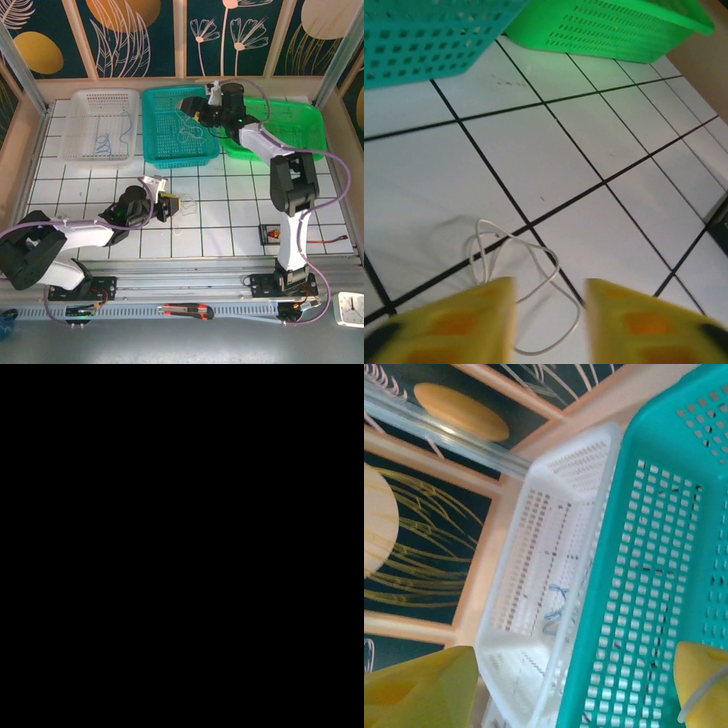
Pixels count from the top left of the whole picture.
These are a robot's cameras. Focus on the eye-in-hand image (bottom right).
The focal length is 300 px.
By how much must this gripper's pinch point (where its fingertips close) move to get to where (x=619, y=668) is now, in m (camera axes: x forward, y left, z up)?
(0.164, -0.056, -0.072)

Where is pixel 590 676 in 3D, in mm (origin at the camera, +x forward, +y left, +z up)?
(250, -38, -110)

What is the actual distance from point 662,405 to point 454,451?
52.6 centimetres

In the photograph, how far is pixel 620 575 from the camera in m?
0.27

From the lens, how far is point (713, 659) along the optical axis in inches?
2.90

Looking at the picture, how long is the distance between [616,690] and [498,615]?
29.9cm

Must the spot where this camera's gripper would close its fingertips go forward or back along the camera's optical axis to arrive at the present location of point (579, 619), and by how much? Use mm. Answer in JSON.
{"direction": "forward", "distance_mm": 192}

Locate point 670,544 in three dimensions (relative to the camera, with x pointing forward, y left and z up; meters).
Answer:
(0.281, -0.120, 0.002)

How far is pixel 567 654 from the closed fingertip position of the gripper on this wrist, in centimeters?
20.5

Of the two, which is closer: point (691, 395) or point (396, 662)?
point (691, 395)

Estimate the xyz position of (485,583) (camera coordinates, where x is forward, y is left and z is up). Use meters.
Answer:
(0.723, 0.142, -0.089)

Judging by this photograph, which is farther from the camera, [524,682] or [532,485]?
[532,485]

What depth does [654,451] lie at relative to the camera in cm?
27.9

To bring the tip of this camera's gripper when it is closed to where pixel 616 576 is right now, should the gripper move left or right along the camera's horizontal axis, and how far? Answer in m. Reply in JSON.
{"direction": "right", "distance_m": 0.054}

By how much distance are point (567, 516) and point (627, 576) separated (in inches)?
11.53

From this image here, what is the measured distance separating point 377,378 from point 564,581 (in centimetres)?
47.9

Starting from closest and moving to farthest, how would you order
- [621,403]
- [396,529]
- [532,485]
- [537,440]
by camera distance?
1. [621,403]
2. [532,485]
3. [537,440]
4. [396,529]

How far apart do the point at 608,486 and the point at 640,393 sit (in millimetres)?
145

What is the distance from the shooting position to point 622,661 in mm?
258

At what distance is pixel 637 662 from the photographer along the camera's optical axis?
264mm

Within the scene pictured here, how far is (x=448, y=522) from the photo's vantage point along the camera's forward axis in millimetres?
683

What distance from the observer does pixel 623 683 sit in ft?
0.85

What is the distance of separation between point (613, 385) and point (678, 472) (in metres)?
0.15

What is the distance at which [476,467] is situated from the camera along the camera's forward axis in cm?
69.8

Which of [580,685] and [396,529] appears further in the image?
[396,529]

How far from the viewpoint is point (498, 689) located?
0.38 metres

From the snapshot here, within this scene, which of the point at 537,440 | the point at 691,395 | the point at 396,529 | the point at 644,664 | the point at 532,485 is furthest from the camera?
the point at 396,529
